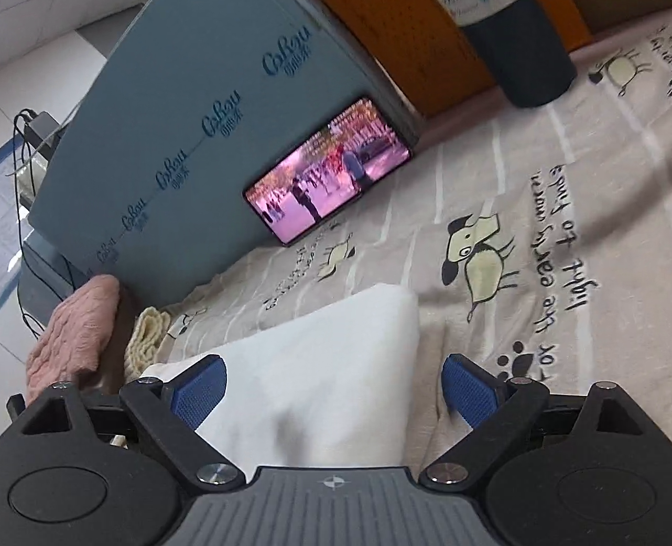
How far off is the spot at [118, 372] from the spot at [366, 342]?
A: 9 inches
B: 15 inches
B
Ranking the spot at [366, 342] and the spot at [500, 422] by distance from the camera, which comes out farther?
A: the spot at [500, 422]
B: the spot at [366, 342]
B
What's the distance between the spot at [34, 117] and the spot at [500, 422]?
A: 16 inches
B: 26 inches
B
